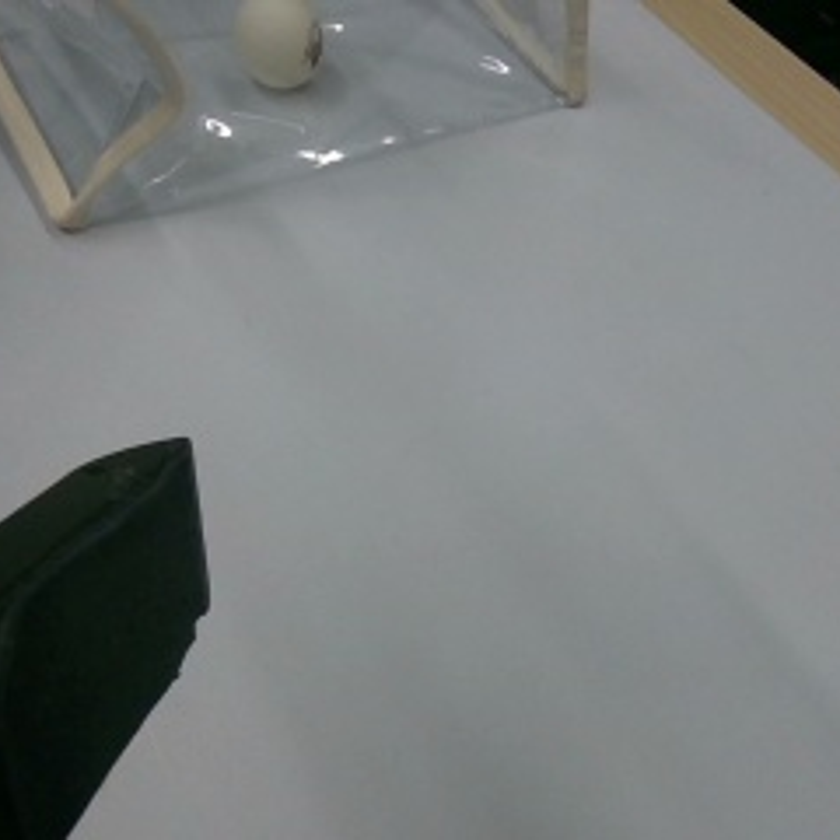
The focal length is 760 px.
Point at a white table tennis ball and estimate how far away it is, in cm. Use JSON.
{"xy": [267, 57], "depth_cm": 34.1}
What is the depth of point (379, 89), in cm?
36.1
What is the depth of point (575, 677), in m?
0.222
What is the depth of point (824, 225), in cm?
35.6
